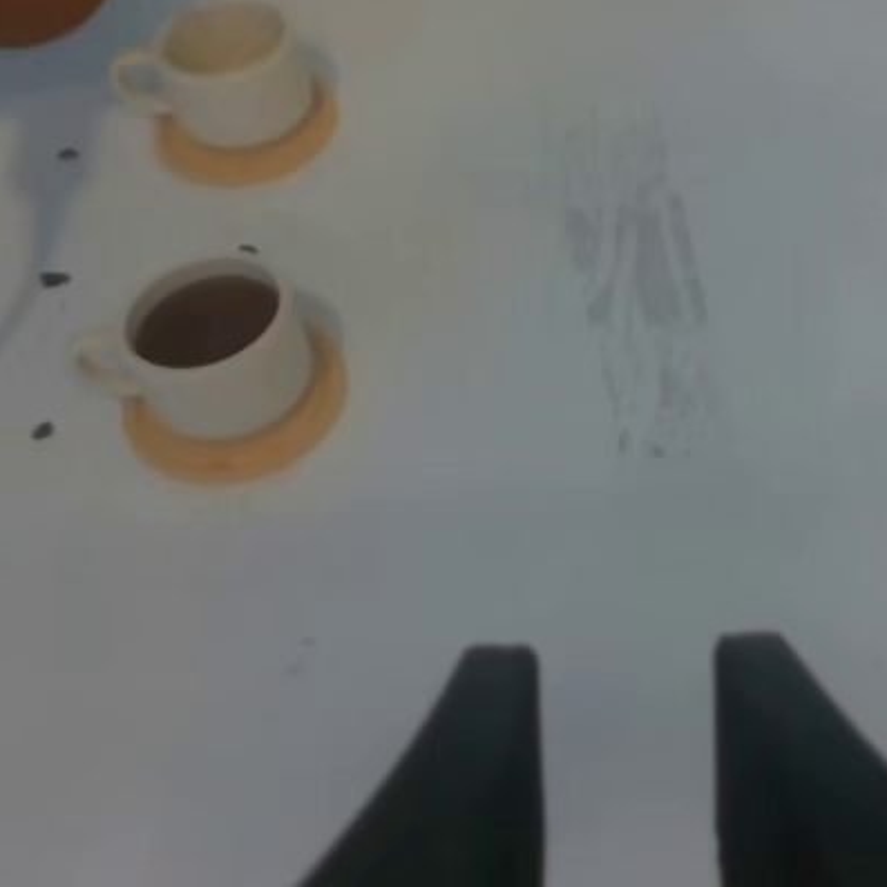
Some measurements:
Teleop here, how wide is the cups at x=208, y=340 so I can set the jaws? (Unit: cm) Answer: The cups at x=208, y=340: about 5.2 centimetres.
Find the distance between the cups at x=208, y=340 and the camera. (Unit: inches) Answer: About 16.7 inches.
